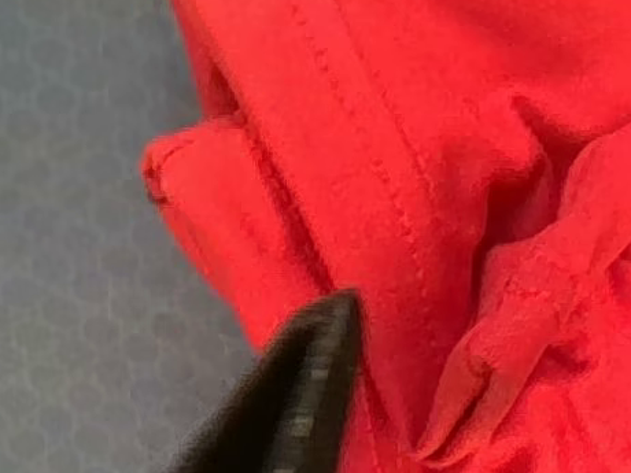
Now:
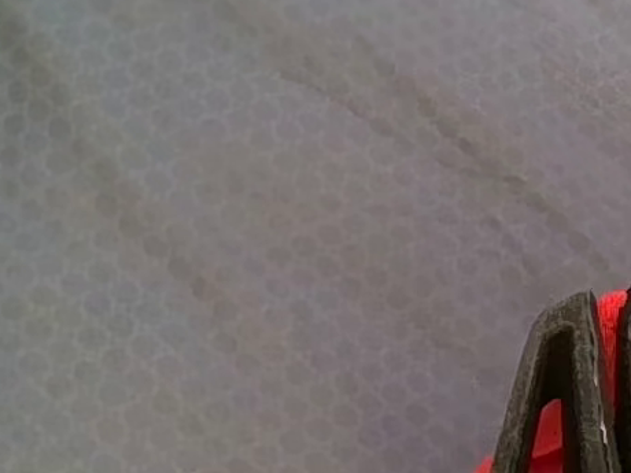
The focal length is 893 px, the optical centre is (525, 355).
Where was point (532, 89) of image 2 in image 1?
out of view
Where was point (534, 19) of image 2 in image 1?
out of view
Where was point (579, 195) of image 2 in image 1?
out of view
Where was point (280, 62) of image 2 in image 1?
out of view
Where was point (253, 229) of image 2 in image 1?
out of view
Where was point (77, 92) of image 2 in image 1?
out of view
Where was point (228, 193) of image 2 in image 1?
out of view
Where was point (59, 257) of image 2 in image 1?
out of view
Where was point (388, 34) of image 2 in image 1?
out of view
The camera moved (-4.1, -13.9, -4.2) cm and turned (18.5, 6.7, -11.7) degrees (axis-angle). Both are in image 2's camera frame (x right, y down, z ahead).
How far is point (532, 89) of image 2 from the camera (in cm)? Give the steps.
In image 1: out of view, so can't triangulate
Depth ≈ 28.0 cm
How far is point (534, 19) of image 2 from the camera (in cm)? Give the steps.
In image 1: out of view, so can't triangulate
Depth ≈ 28.4 cm
